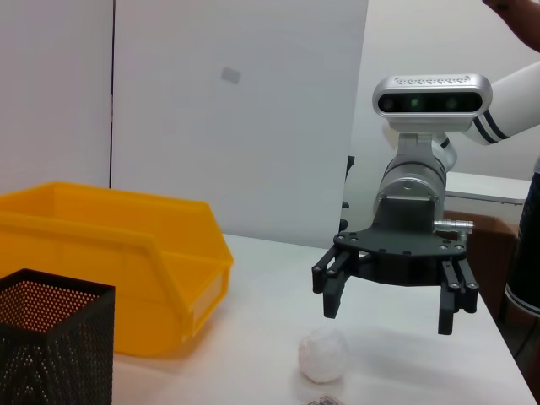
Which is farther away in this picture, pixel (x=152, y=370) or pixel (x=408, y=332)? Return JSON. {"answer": "pixel (x=408, y=332)"}
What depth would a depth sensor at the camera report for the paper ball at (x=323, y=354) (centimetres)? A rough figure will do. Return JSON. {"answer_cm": 47}
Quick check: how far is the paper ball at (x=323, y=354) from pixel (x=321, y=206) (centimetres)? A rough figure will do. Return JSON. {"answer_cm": 43}
